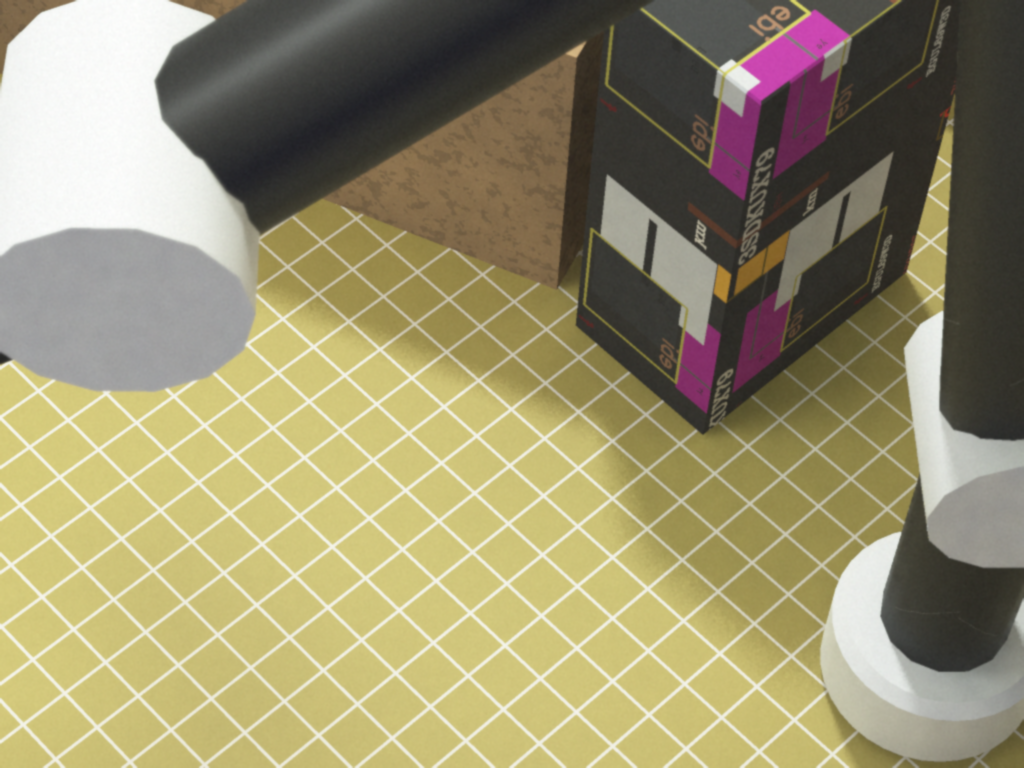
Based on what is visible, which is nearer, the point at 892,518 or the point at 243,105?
the point at 243,105

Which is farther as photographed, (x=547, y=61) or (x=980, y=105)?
(x=980, y=105)

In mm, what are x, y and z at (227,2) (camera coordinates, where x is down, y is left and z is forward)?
(-128, 95, 851)

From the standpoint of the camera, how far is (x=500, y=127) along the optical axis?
839 millimetres

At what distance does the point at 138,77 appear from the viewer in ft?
1.553

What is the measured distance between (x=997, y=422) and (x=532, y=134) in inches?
8.96

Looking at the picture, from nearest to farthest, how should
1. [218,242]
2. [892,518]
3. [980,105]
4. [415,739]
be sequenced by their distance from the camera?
[218,242], [980,105], [415,739], [892,518]

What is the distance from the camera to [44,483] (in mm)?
840

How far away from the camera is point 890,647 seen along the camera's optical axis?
77.6 cm

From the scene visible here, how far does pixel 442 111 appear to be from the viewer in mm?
478

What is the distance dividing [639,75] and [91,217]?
0.334 metres

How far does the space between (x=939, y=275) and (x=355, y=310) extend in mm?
208

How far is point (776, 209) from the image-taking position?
78.0 centimetres

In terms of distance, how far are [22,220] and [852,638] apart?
15.27 inches

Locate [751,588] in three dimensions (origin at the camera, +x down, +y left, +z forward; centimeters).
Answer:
(6.6, -7.8, 82.7)

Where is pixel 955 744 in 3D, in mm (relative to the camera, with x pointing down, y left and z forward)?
(111, -136, 780)

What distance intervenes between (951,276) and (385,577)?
258 millimetres

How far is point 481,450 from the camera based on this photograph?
85.4 centimetres

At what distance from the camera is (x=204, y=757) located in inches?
30.89

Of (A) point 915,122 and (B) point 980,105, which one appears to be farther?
(A) point 915,122

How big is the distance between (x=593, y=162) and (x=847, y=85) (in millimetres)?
93

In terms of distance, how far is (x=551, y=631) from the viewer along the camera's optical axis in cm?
81.5

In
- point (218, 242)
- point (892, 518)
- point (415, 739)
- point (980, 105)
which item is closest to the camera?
point (218, 242)
